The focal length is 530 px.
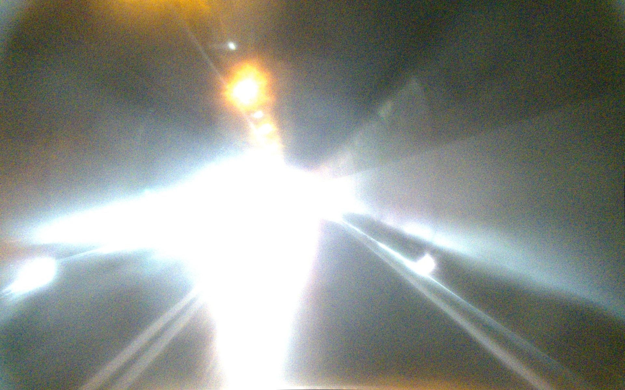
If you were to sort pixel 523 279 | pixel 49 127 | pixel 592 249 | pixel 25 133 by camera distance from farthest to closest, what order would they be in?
pixel 49 127 > pixel 25 133 > pixel 523 279 > pixel 592 249

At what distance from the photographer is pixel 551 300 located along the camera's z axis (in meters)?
6.96

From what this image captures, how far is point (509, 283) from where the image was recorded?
8.11m

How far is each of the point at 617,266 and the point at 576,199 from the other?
55.2 inches

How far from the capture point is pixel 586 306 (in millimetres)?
6450

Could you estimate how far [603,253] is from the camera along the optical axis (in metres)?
6.47

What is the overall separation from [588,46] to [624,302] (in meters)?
3.05

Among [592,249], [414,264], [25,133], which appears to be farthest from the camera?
[25,133]

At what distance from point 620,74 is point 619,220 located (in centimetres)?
163

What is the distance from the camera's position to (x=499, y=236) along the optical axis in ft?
32.4

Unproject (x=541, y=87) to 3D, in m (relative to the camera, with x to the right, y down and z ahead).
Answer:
(3.47, -1.54, 8.15)

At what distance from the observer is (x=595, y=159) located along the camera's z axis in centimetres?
678

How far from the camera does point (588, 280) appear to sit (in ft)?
21.7

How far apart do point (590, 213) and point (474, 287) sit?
1.87 m

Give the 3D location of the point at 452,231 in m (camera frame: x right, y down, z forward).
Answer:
(3.23, 0.90, 12.57)

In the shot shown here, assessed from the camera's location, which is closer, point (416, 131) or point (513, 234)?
point (513, 234)

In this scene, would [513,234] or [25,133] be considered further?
[25,133]

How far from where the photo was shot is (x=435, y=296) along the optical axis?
7.93 metres

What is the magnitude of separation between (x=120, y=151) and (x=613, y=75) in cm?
1671

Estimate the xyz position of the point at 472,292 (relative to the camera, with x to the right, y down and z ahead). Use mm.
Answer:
(2205, 1356, 7467)

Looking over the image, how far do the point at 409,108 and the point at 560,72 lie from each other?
31.2ft

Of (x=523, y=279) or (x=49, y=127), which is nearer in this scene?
(x=523, y=279)

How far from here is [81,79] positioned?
48.2 ft
